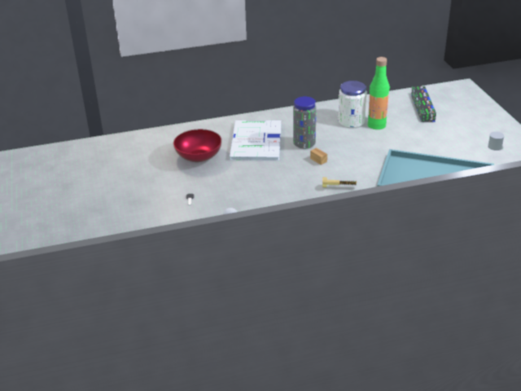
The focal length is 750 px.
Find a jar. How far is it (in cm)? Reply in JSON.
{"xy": [304, 122], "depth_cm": 226.0}
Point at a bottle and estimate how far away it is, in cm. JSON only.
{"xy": [378, 97], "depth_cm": 233.5}
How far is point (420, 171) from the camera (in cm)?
219.8
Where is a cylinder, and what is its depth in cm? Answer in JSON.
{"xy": [496, 141], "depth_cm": 226.6}
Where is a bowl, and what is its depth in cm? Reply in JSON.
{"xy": [198, 144], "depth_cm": 233.7}
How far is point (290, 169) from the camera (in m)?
2.232
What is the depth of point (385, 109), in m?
2.368
